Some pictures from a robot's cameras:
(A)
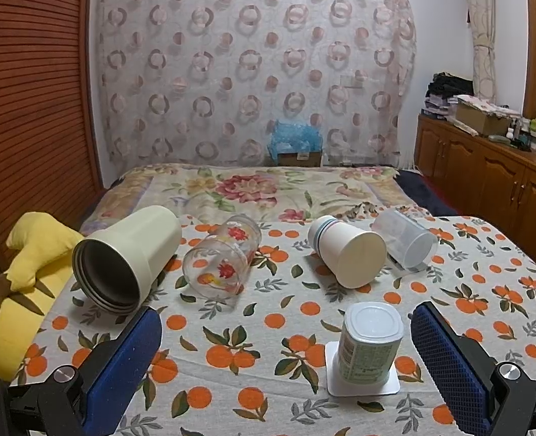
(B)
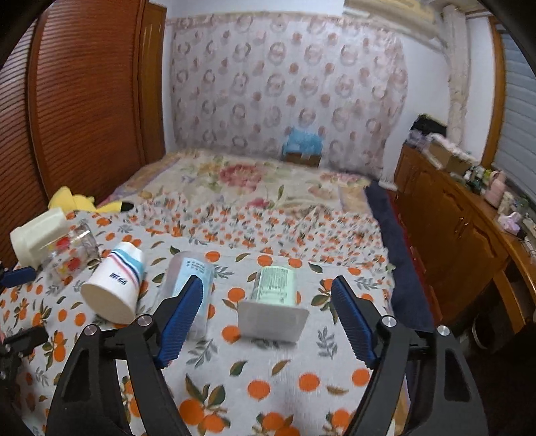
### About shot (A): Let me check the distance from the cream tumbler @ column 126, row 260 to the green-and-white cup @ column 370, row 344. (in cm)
Looks like 22.2 cm.

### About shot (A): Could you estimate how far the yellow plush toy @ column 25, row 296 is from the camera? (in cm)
42.2 cm or so.

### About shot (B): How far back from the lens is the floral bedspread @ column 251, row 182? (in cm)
Looks like 108.2 cm.

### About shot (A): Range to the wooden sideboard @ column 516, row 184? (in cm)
Approximately 121.2 cm.

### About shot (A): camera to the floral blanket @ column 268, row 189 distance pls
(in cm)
Maybe 133.7 cm.

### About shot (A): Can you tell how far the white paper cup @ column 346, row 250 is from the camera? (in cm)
Depth: 32.2 cm.

